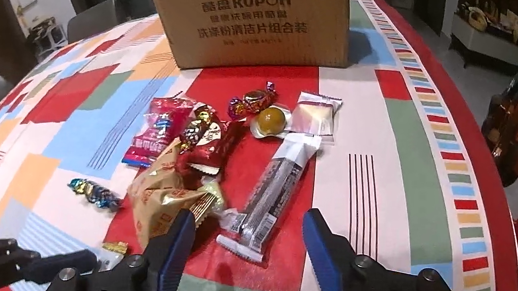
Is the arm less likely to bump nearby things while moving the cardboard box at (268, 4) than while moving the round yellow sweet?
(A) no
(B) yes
A
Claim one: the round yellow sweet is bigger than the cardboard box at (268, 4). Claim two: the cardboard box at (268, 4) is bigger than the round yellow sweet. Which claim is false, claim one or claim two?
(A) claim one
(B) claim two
A
